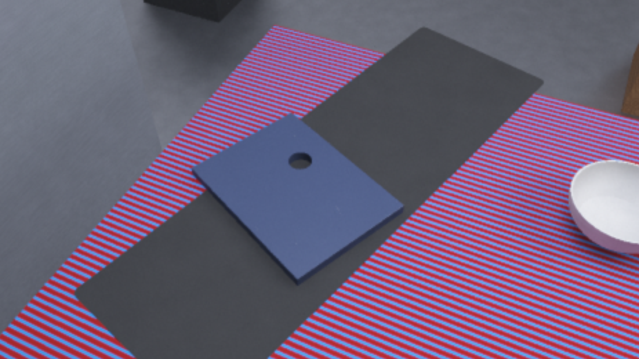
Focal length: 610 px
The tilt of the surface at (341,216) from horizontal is 0°.
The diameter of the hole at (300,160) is 29 millimeters.
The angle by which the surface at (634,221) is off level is 0°.
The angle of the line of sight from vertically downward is 42°.
